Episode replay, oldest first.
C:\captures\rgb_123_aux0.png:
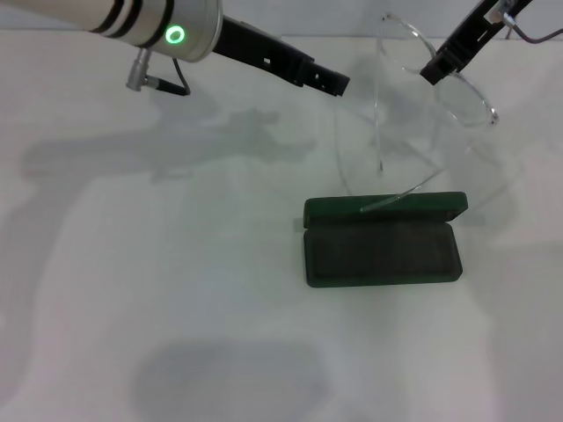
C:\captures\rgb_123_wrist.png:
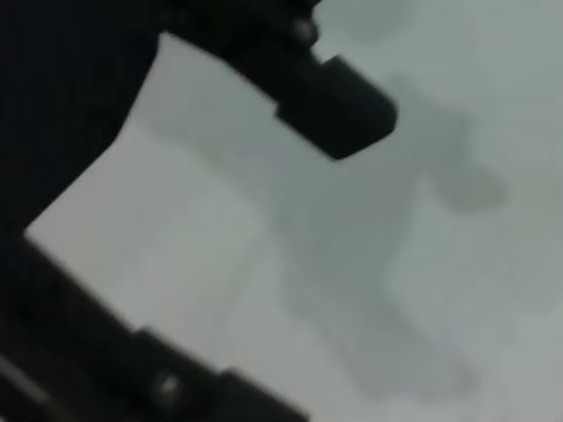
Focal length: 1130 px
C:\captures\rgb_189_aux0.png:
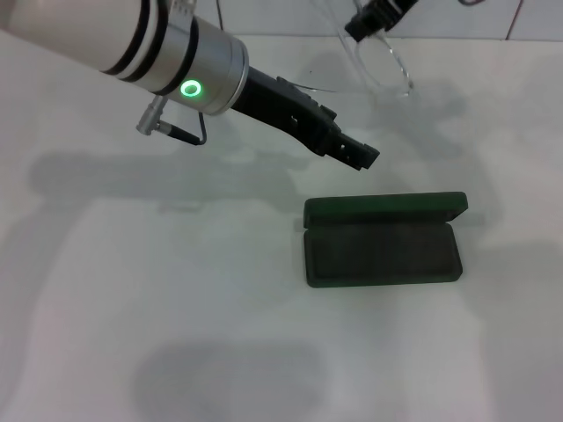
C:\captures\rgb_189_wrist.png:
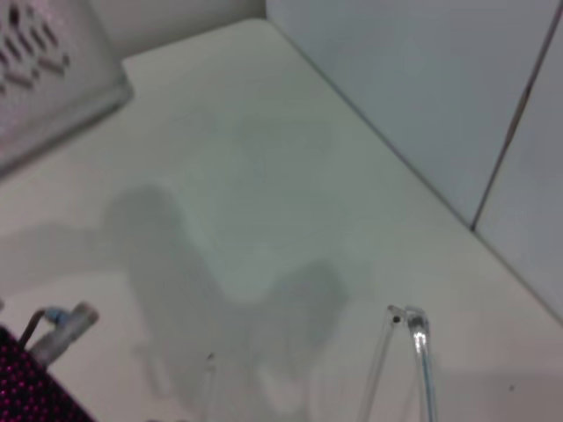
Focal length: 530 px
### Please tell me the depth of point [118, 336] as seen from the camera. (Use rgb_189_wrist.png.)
approximately 434 mm

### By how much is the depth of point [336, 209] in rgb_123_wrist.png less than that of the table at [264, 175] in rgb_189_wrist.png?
144 mm

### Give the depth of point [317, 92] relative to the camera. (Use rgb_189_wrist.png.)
approximately 620 mm

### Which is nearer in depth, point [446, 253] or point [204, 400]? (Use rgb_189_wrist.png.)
point [204, 400]

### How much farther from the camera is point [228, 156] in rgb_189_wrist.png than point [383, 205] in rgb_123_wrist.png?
164 mm

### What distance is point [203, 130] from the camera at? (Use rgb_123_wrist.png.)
approximately 416 mm

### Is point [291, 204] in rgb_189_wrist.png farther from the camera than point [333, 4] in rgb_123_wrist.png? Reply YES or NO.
YES

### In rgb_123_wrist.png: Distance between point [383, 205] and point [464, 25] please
approximately 81 mm

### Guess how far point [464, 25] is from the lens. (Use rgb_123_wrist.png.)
approximately 424 mm

